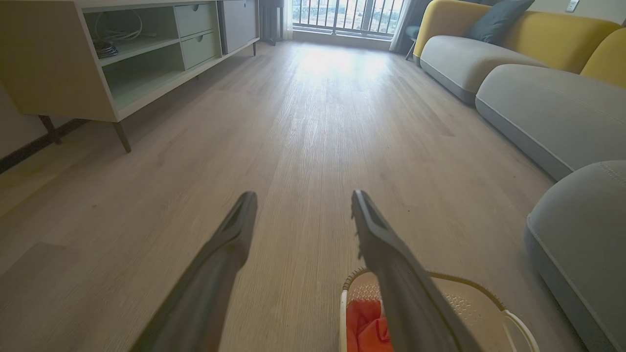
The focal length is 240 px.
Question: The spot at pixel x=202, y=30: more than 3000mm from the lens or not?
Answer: no

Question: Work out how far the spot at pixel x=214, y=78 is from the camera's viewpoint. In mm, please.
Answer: ~1766mm

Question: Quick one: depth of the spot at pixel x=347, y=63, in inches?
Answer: ~97.1in

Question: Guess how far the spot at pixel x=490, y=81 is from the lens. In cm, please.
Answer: ~141.4cm

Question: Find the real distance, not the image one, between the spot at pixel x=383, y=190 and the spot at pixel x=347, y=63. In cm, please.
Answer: ~198.9cm

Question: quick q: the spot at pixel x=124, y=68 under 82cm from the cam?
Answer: no

